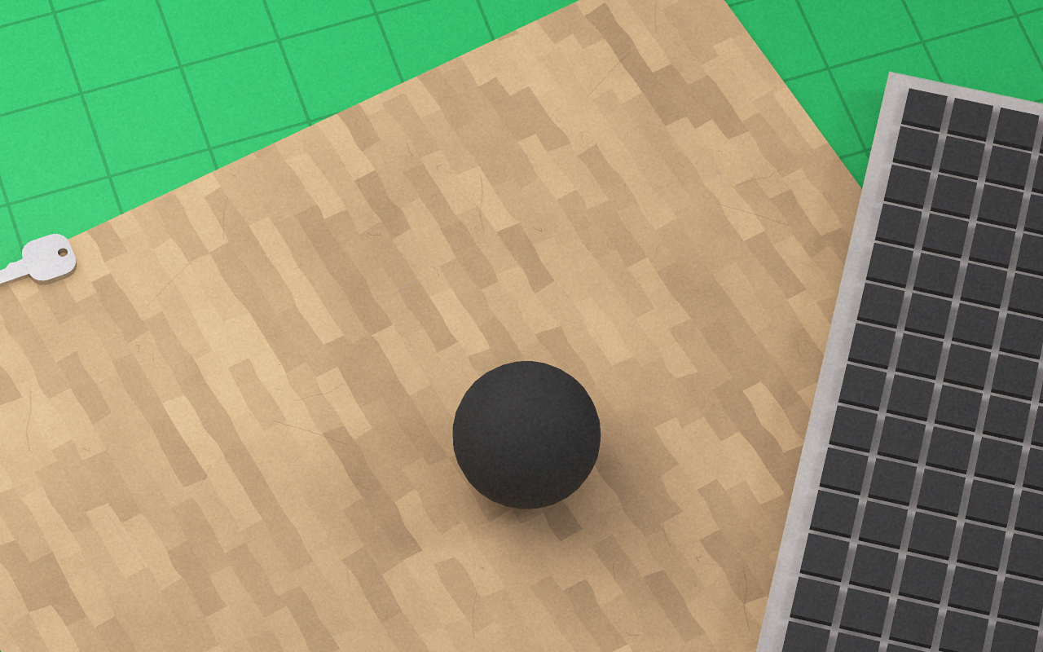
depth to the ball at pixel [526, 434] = 1.37 meters
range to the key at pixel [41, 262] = 1.46 meters
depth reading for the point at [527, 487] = 1.37 meters
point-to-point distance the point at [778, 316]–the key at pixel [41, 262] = 0.29 meters
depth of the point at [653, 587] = 1.39 meters
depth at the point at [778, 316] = 1.45 meters
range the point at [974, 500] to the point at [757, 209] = 0.16 meters
